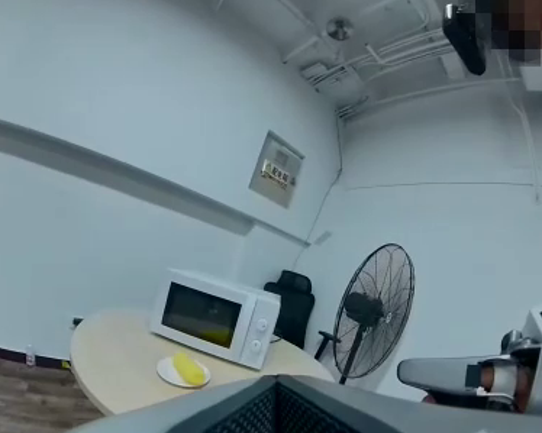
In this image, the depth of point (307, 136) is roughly 214.9cm.
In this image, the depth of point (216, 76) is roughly 161.1cm.
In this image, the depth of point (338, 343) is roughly 114.5cm.
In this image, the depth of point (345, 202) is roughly 213.4cm.
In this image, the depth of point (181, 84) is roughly 145.3cm.
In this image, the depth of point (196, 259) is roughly 161.8cm.
